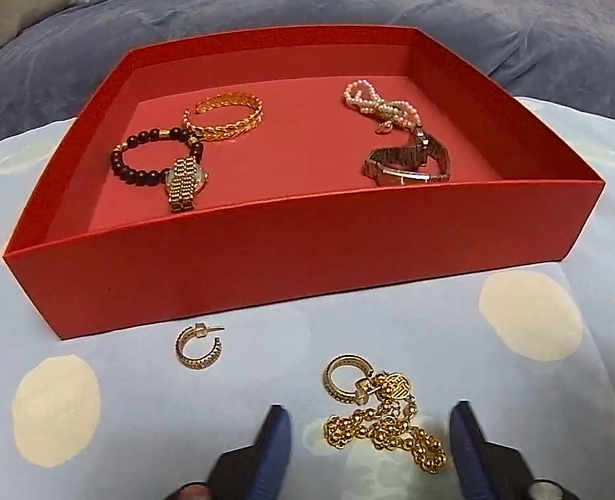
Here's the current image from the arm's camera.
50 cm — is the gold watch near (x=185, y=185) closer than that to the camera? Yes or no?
yes
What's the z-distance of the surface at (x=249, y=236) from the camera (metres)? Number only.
0.134
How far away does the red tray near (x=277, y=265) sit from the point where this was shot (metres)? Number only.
0.146
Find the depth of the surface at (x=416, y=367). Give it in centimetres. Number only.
13.8
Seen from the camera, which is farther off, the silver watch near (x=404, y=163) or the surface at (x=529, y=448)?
silver watch near (x=404, y=163)
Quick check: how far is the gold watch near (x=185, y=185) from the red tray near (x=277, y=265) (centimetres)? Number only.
8.0
